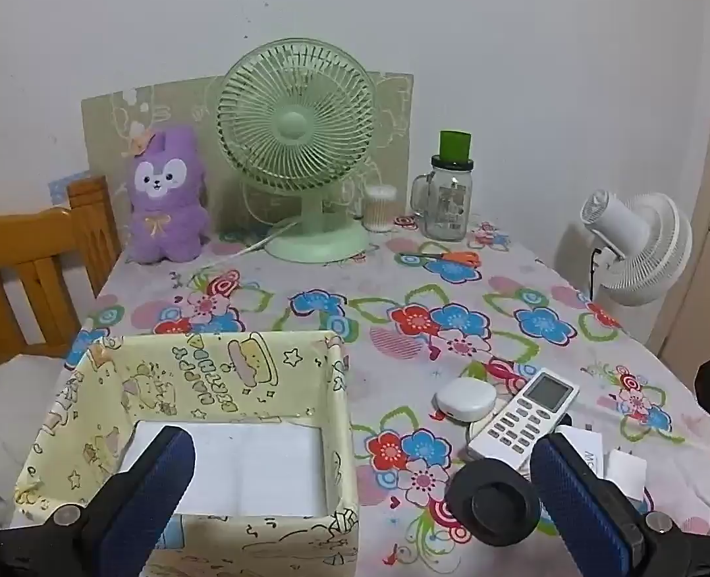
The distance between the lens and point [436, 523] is 25.0 centimetres.
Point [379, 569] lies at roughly 21.9 centimetres from the camera.
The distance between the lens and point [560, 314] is 49.1 centimetres.
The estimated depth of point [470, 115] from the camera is 73.5 centimetres.
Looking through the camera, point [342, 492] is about 17.5 centimetres away.
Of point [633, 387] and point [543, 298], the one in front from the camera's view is point [633, 387].
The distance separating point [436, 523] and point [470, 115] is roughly 72.7 centimetres.
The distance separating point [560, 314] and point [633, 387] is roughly 15.1 centimetres.
